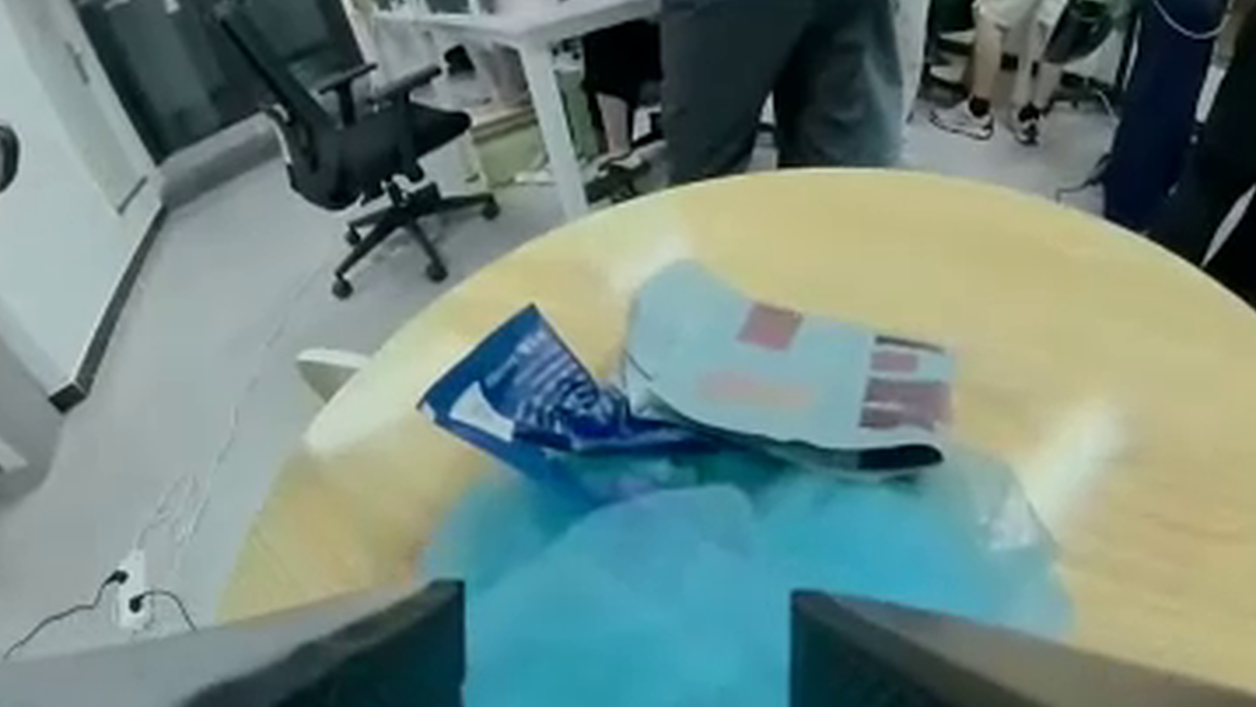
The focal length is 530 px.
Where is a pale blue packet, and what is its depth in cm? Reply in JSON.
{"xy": [795, 369], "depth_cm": 24.4}
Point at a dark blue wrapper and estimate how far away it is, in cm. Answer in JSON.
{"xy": [526, 397], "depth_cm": 20.5}
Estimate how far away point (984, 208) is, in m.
0.327
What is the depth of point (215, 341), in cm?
172.9
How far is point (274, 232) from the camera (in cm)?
233.6
